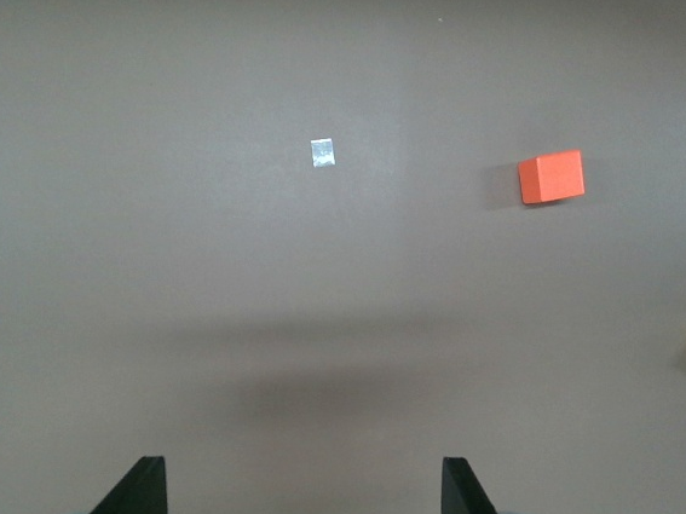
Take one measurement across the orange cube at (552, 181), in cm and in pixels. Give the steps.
Real span ≈ 4.8 cm
Edge pixels: (548, 155), (555, 199)
Span in the image = √((555 − 548)² + (199 − 155)²) = 45 px
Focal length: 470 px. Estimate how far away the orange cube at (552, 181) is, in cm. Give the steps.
Depth = focal length × real span ÷ span in the image = 470 × 4.8 ÷ 45 = 50.1 cm
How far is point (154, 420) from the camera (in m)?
0.57
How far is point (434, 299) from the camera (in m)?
0.57
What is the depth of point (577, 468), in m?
0.60
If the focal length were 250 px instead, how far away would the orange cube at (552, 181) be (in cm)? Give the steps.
Depth = focal length × real span ÷ span in the image = 250 × 4.8 ÷ 45 = 26.7 cm
